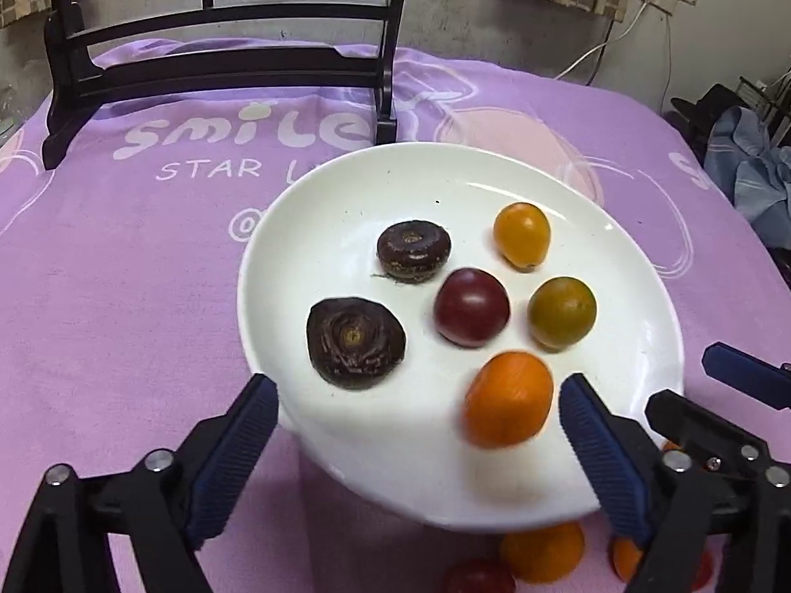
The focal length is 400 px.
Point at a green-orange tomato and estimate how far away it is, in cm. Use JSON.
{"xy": [563, 312], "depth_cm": 19.1}
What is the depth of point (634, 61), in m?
0.926
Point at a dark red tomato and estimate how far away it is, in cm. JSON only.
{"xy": [472, 307], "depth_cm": 18.9}
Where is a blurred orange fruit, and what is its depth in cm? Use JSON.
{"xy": [508, 399], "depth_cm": 14.7}
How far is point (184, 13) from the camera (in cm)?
25.0
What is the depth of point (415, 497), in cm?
13.5
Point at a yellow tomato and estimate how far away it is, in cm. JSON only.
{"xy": [522, 234], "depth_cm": 23.5}
